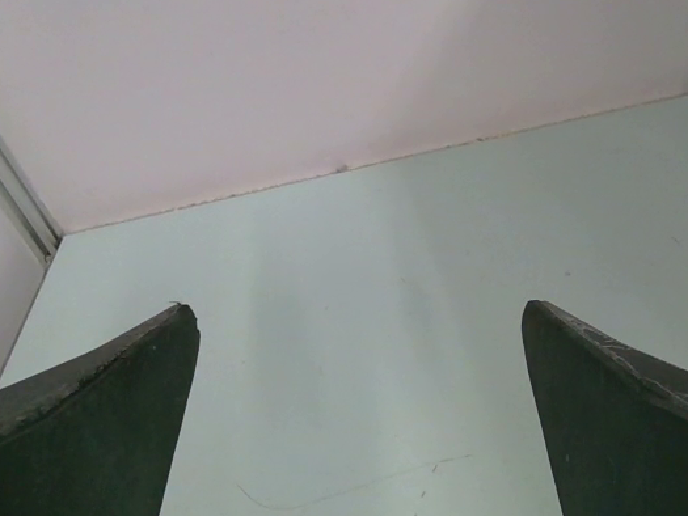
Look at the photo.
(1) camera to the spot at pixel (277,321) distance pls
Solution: Approximately 51.2 cm
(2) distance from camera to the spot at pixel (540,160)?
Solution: Approximately 62.1 cm
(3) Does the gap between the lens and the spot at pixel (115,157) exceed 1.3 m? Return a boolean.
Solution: False
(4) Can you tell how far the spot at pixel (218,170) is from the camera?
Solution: Approximately 68.8 cm
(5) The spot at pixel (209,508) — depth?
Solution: Approximately 38.9 cm
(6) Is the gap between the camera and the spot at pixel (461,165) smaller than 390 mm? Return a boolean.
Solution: False
